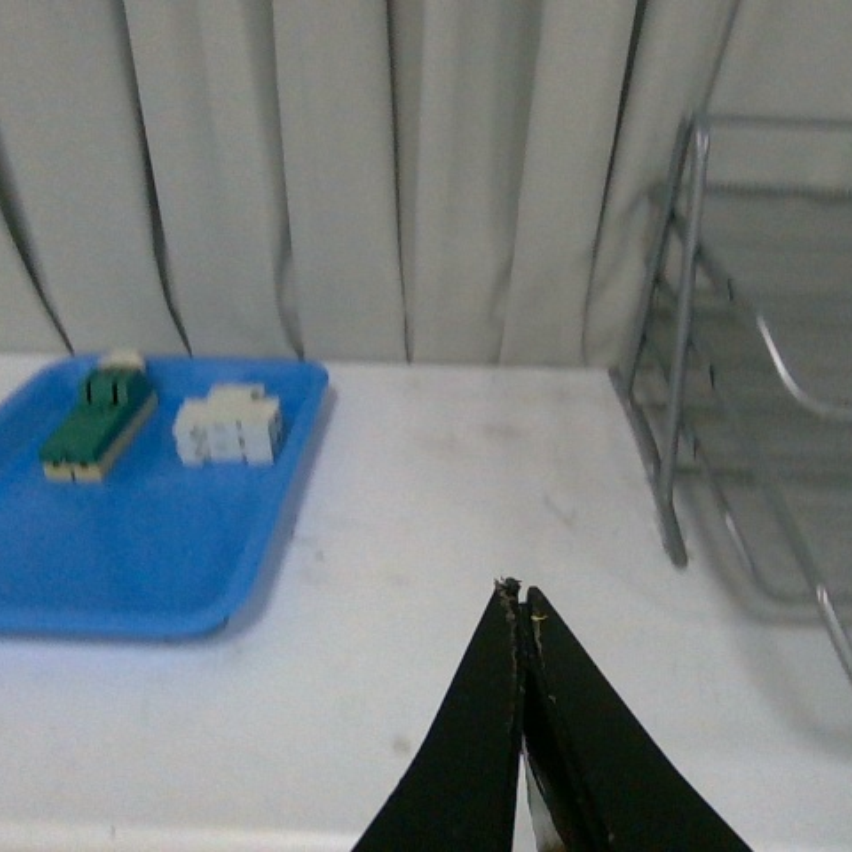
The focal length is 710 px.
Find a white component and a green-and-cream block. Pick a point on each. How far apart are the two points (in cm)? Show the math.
White component: pixel (229, 428), depth ≈ 56.8 cm
Green-and-cream block: pixel (98, 423), depth ≈ 58.0 cm
Gap in the image plane ≈ 11.2 cm
Depth gap = 58.0 − 56.8 = 1.2 cm
Total distance = √(gap in the image plane² + depth gap²) = √(11.2² + 1.2²) = 11.3 cm
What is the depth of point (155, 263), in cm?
66.2
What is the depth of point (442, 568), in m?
0.48
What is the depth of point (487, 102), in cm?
57.3
